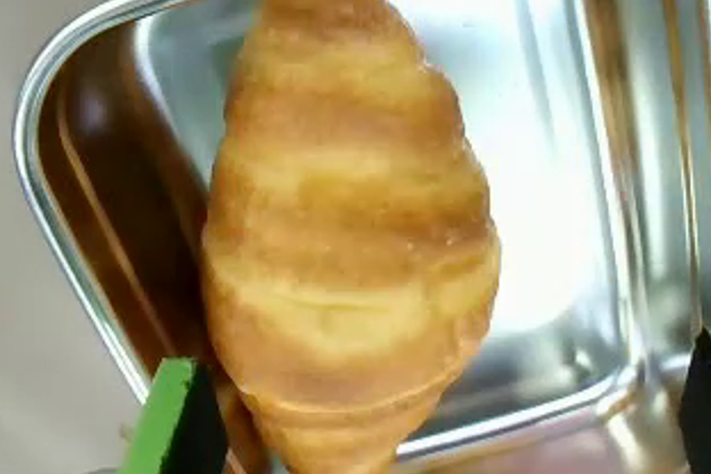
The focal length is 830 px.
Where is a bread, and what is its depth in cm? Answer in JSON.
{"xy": [352, 249], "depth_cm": 16.4}
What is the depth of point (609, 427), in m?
0.23
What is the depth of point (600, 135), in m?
0.20
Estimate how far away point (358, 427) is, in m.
0.19
